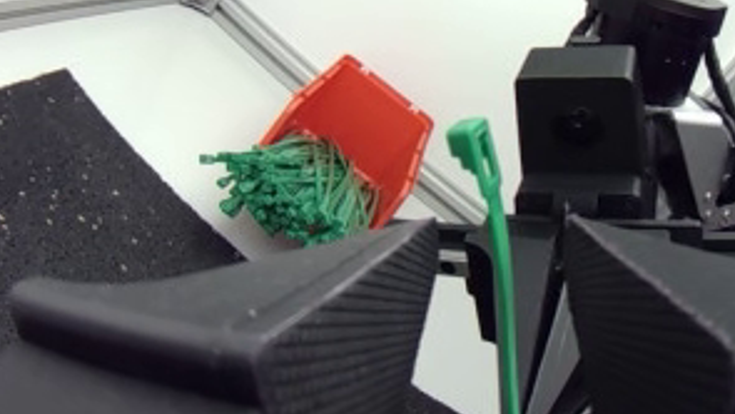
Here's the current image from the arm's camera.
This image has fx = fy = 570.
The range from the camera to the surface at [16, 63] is 0.47 m.
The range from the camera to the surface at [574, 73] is 0.18 m.
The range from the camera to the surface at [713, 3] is 0.20 m.
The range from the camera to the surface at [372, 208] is 0.58 m.
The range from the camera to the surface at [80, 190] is 0.43 m.
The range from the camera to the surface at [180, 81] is 0.65 m.
